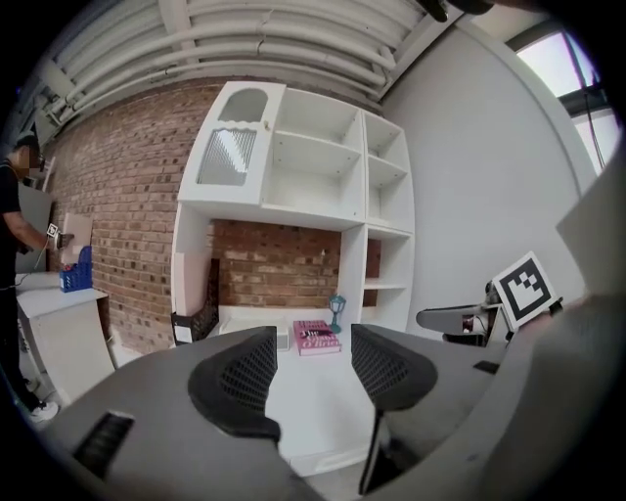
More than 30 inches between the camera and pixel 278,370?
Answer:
nope
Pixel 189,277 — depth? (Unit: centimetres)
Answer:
roughly 41.6 centimetres
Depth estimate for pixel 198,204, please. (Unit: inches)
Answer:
roughly 17.6 inches
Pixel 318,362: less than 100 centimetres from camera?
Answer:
yep
